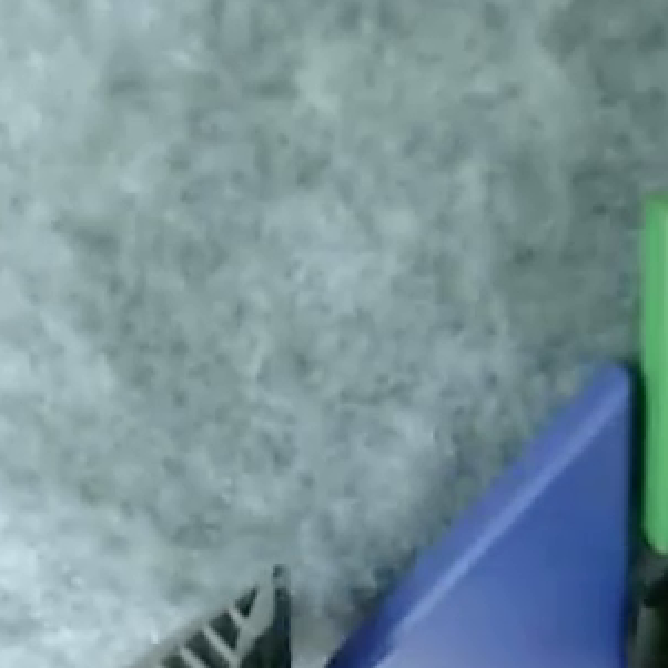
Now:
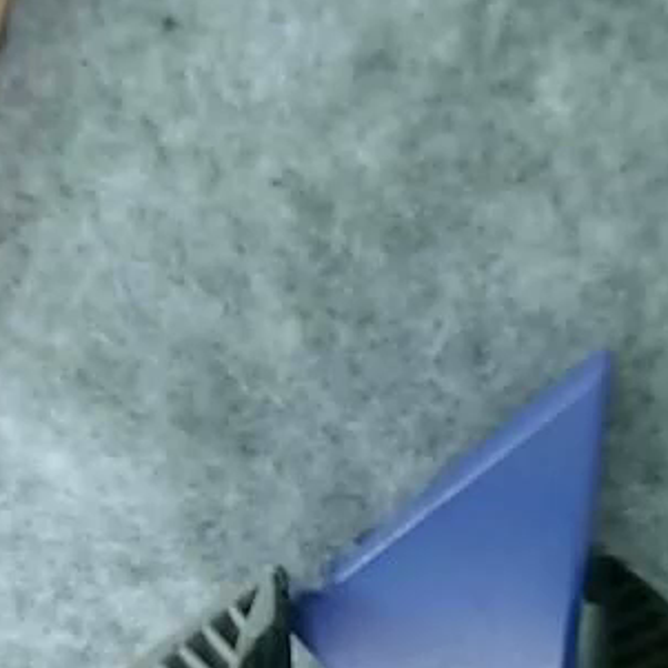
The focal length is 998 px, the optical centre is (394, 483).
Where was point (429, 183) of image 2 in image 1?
[209, 199]
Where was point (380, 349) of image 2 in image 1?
[201, 375]
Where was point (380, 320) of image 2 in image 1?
[194, 347]
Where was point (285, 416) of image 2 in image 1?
[120, 455]
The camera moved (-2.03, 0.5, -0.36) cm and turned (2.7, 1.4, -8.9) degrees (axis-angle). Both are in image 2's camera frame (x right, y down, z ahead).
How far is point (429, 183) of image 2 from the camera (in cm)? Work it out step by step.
In image 1: (209, 199)
Lens distortion: small
With the camera's turn undone = (209, 199) rotated by (-2.7, -1.4, 8.9) degrees = (229, 221)
Shift in x = 229 - 429 = -200 px
Pixels from centre = 229 - 394 = -165 px
Depth = (focal length * move right - pixels from centre * move ahead) / shift = (998 * (-2.03) - (-165) * (-0.36)) / (-200) = (-2025.94 - 59.4) / (-200) = -2085.34 / (-200) = 10.4 cm
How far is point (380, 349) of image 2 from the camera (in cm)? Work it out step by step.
In image 1: (201, 375)
Lens distortion: small
With the camera's turn undone = (201, 375) rotated by (-2.7, -1.4, 8.9) degrees = (192, 391)
Shift in x = 192 - 380 = -188 px
Pixels from centre = 192 - 394 = -202 px
Depth = (focal length * move right - pixels from centre * move ahead) / shift = (998 * (-2.03) - (-202) * (-0.36)) / (-188) = (-2025.94 - 72.72) / (-188) = -2098.66 / (-188) = 11.2 cm
